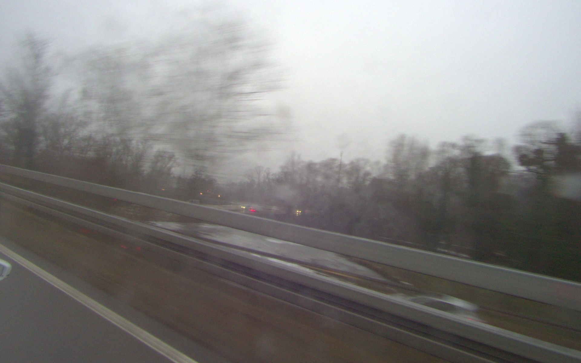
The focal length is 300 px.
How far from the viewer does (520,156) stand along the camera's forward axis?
3666 centimetres

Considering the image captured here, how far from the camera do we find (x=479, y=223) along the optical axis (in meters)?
42.1

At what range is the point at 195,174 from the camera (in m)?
11.4

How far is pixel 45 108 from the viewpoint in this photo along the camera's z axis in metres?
17.2

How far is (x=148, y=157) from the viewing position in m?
13.0

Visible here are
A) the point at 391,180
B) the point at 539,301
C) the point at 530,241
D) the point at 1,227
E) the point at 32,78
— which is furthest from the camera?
the point at 391,180

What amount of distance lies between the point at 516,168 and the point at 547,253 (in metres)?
11.2

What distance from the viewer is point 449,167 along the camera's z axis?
5112 centimetres

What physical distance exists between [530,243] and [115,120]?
145 feet

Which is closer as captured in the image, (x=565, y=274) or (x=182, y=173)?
(x=182, y=173)

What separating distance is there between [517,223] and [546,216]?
6.39 m

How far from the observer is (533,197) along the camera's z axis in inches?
1449

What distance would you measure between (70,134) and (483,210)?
155 feet

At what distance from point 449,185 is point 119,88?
5218cm

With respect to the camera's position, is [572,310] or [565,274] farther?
[565,274]

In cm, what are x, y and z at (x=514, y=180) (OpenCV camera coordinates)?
(2713, -105, 3637)

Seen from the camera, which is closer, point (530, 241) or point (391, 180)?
point (530, 241)

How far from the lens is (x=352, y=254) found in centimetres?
5522

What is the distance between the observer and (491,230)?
37.0m

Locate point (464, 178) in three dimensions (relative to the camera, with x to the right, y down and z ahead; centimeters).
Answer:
(2468, -160, 4256)

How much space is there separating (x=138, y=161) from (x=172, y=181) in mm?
3490

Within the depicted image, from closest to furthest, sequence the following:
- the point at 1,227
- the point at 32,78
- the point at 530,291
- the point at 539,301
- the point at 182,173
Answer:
1. the point at 1,227
2. the point at 182,173
3. the point at 32,78
4. the point at 539,301
5. the point at 530,291

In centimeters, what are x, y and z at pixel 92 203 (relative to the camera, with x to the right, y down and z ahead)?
(-724, 48, 1085)
